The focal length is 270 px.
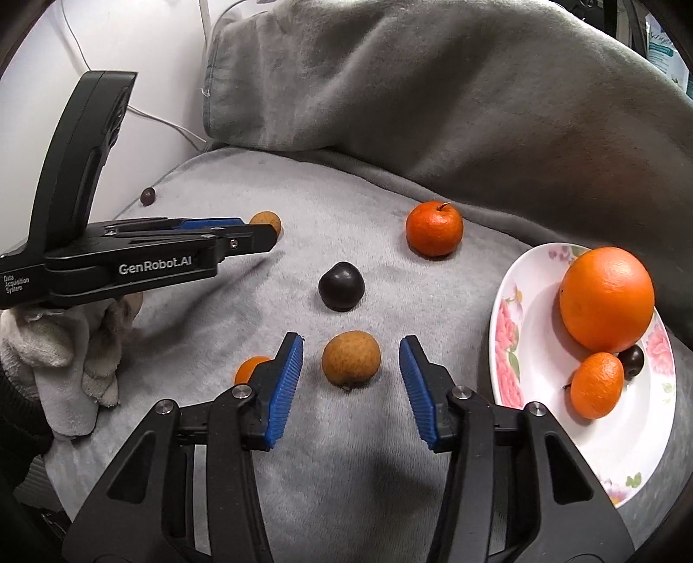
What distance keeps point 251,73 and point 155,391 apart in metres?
0.34

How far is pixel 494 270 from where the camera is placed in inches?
6.70

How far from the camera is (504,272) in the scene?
0.17 meters

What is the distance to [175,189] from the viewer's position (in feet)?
0.92

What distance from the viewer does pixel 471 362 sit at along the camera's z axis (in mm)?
131

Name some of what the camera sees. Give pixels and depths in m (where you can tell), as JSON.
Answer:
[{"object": "tiny orange fruit", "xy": [250, 369]}, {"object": "small mandarin", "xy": [597, 386]}, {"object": "dark plum", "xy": [631, 362]}, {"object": "cable", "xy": [165, 121]}, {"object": "floral white plate", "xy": [537, 381], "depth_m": 0.112}]

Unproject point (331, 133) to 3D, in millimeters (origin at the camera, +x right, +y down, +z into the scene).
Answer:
(-17, -138, 238)

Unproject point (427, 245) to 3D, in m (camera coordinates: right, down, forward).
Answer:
(0.053, -0.019, 0.171)

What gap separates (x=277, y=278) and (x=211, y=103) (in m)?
0.27

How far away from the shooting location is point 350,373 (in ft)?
0.39

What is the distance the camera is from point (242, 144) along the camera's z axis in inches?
12.40

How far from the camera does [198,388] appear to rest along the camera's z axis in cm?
12.7

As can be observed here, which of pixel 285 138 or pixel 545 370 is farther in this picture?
pixel 285 138

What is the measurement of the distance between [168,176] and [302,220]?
0.26m

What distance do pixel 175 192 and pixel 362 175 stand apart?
0.23 meters

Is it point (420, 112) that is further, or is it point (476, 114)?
point (420, 112)

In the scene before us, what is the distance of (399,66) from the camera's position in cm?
15.3
